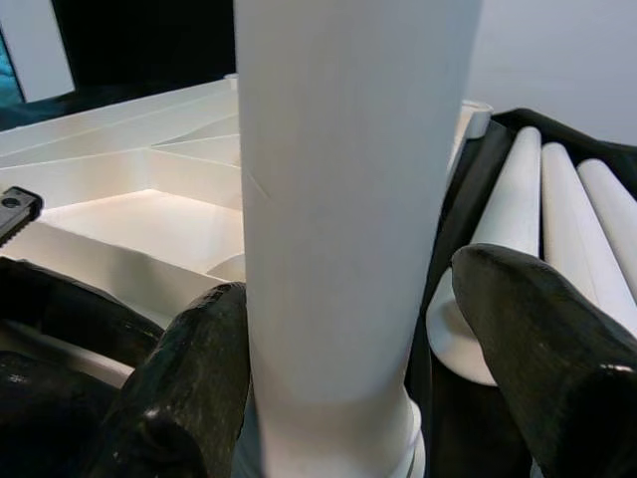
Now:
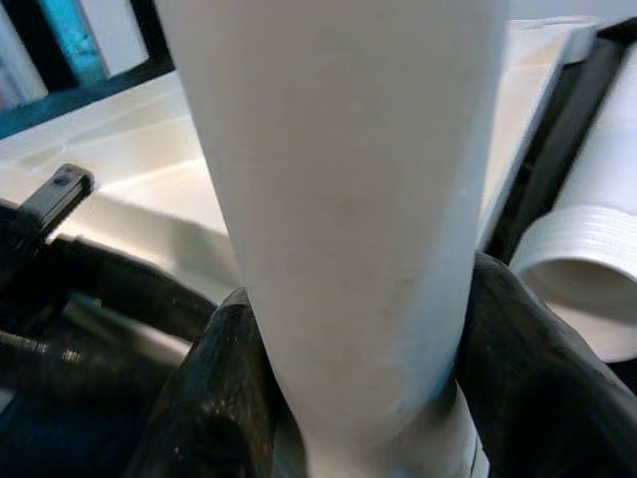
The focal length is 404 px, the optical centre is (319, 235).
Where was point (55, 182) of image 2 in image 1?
[3, 203]
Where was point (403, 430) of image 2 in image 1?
[360, 419]
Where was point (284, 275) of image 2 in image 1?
[279, 285]
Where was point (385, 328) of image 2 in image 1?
[354, 328]
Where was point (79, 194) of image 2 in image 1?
[26, 218]
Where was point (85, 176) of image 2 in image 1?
[35, 200]
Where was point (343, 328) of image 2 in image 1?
[323, 328]
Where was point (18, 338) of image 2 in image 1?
out of view
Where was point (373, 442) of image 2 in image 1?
[336, 431]
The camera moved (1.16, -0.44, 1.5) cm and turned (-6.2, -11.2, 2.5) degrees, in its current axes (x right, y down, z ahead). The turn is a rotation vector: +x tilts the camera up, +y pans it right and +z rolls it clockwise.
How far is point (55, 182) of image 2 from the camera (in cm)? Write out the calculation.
Same point in image 1: (3, 203)
Lens distortion: small
Corrected for the turn = (3, 203) rotated by (6.2, 11.2, -2.5) degrees = (110, 176)
Parallax in x = 110 - 55 = 55 px
Pixels from centre = 110 - 319 = -209 px
Depth = (focal length · move right - pixels from centre · move ahead) / parallax = (404 · 1.16 - (-209) · 1.5) / 55 = (468.64 - (-313.5)) / 55 = 782.14 / 55 = 14.2 cm
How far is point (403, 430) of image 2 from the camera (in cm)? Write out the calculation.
Same point in image 1: (360, 419)
Lens distortion: small
Corrected for the turn = (360, 419) rotated by (6.2, 11.2, -2.5) degrees = (446, 371)
Parallax in y = 371 - 430 = -59 px
Pixels from centre = 371 - 235 = 136 px
Depth = (focal length · move down - pixels from centre · move ahead) / parallax = (404 · (-0.44) - 136 · 1.5) / (-59) = (-177.76 - 204) / (-59) = -381.76 / (-59) = 6.5 cm
